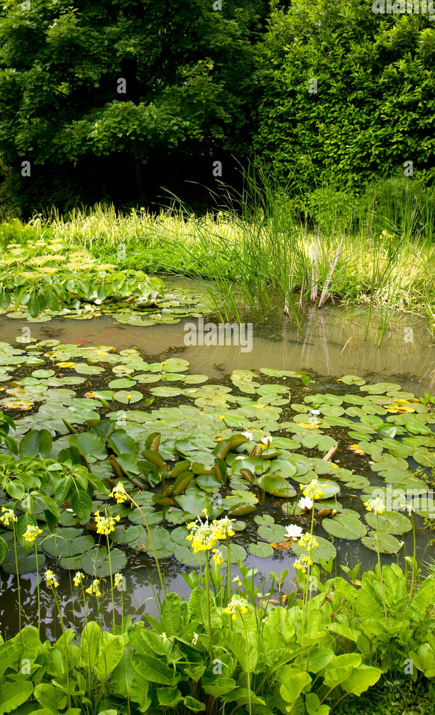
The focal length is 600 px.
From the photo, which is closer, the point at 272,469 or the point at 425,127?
the point at 272,469

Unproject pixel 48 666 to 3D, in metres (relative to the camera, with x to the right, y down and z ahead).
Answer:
(-0.39, 0.71, 1.37)

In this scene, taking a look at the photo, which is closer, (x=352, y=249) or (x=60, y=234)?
(x=352, y=249)

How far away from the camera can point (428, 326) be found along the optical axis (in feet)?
16.8

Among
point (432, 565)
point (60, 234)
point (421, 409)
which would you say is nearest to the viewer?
point (432, 565)

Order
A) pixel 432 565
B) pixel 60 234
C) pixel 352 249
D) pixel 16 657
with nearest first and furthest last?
pixel 16 657 < pixel 432 565 < pixel 352 249 < pixel 60 234

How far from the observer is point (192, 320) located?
5.47m

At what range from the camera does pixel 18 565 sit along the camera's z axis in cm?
213

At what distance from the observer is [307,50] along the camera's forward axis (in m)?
9.60

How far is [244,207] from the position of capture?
5800 millimetres

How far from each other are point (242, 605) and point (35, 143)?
1170 centimetres

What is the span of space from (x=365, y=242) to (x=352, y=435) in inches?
152

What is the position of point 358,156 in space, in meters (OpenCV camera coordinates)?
(2.13, -3.04, 9.04)

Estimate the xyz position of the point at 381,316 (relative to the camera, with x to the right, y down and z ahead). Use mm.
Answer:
(1462, -360, 5300)

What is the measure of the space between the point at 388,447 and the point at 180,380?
4.77ft

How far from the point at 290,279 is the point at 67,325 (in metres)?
2.06

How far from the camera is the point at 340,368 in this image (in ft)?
14.2

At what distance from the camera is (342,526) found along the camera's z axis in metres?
2.36

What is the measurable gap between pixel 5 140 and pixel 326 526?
427 inches

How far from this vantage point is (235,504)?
8.07 ft

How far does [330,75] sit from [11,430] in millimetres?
8372

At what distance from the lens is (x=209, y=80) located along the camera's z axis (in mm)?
10148

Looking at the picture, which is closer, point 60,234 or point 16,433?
point 16,433
